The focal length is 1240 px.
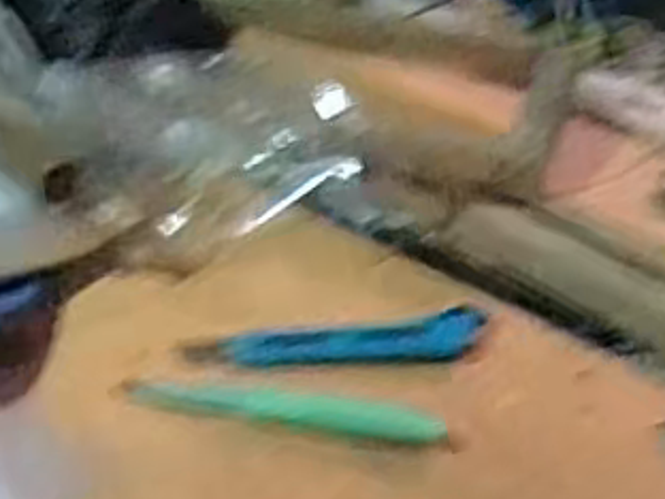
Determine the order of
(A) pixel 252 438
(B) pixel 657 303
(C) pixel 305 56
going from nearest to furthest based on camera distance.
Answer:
(A) pixel 252 438, (B) pixel 657 303, (C) pixel 305 56

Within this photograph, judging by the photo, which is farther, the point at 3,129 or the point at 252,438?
the point at 3,129

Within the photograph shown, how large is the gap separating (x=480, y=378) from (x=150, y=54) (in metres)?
0.28

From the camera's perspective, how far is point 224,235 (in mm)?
739

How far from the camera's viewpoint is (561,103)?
80.2 centimetres

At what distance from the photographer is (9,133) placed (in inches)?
28.14

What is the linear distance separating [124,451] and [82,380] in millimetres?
51

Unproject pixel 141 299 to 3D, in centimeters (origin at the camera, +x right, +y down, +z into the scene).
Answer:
(-10.8, 2.8, 69.9)

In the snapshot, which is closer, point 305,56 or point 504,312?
point 504,312

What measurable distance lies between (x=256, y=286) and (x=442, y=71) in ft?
0.65

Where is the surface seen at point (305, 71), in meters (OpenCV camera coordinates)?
(-0.017, -0.112, 0.777)

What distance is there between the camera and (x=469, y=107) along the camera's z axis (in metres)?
0.79

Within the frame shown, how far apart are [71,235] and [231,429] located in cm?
15.5

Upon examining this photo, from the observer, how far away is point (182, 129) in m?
0.75

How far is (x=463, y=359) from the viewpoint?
0.68 meters

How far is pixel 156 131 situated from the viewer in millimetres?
743

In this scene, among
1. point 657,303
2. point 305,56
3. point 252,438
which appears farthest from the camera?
point 305,56

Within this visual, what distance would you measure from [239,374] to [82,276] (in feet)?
0.37

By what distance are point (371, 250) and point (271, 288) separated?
6.7cm

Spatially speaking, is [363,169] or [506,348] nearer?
[506,348]

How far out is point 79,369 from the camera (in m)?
0.67

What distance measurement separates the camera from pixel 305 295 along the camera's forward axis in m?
0.71

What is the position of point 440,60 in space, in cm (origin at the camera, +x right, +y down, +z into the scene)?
(6.9, -12.2, 80.4)
